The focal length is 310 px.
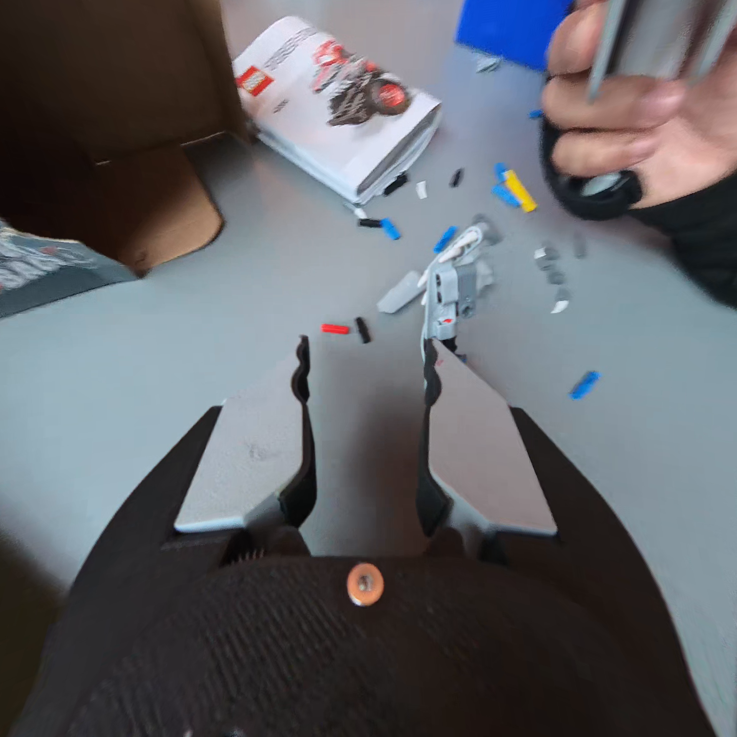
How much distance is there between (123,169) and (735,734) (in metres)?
0.445

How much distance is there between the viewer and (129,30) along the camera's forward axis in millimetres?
156

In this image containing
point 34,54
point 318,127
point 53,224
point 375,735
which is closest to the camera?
point 375,735

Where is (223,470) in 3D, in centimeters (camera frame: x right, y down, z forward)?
(-3.4, 2.4, 7.3)

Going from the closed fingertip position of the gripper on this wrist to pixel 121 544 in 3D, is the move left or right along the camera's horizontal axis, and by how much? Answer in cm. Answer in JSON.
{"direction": "left", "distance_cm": 4.7}

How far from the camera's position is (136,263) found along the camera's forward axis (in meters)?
0.179

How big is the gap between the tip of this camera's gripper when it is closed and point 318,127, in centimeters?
16.4

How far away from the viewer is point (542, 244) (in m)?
0.232

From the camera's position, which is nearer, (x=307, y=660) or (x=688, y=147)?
(x=307, y=660)

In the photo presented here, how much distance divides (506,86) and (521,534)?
38.9 cm

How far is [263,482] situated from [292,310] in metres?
0.133

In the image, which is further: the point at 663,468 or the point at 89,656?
the point at 663,468

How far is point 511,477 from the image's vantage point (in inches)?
2.81

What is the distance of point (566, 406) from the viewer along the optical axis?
0.623 ft

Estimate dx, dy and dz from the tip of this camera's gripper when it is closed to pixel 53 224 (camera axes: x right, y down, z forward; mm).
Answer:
(-182, -68, 27)

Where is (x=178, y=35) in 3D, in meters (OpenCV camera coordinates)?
(-0.103, -0.180, 0.167)

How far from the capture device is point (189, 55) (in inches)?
6.96

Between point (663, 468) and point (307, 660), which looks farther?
point (663, 468)

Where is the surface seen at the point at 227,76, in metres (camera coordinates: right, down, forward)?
(-0.083, -0.171, 0.181)

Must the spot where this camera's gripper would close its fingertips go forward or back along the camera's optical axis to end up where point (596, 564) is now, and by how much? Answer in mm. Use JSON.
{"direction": "back", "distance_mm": 96}

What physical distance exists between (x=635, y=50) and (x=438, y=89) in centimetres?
19.1

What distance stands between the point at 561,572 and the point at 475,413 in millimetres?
41

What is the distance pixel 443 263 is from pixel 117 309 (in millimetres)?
177

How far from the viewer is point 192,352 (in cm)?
17.0

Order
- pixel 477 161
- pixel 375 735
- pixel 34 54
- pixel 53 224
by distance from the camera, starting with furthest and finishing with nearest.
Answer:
pixel 477 161 → pixel 53 224 → pixel 34 54 → pixel 375 735

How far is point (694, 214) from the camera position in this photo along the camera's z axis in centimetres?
19.0

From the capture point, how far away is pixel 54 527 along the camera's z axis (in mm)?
137
